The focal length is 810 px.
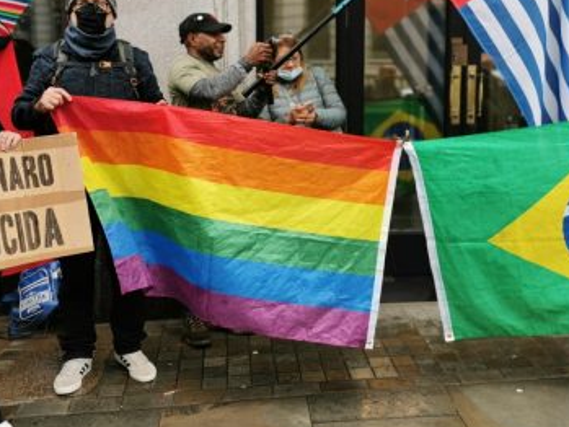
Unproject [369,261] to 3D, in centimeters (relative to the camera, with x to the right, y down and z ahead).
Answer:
(44, 25, 420)

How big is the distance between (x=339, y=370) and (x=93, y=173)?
1752 millimetres

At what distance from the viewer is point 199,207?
4216mm

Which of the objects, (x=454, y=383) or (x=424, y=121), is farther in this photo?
(x=424, y=121)

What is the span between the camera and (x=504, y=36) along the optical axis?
4111 mm

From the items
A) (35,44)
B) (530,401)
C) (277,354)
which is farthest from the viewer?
(35,44)

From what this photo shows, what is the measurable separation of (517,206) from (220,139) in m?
1.58

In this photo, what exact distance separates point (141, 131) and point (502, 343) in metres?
2.54

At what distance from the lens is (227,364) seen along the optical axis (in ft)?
16.0

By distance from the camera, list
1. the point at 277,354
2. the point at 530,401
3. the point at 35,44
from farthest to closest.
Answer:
the point at 35,44 → the point at 277,354 → the point at 530,401

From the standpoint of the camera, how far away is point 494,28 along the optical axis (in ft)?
13.4

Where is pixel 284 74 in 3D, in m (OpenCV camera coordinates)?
(0.00, -0.86, 4.98)

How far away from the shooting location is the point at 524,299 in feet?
13.9

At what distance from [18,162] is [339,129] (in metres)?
2.12

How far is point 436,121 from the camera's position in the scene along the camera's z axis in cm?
648

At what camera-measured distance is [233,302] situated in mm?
4246

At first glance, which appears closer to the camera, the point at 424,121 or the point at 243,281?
the point at 243,281

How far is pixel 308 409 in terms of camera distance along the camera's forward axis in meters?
4.21

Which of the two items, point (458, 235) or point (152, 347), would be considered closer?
point (458, 235)

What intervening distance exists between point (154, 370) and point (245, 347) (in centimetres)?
66

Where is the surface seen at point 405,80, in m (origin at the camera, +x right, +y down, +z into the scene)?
(0.96, -1.06, 6.39)

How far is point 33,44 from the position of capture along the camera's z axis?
19.5ft

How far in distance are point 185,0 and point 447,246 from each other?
2.58 meters
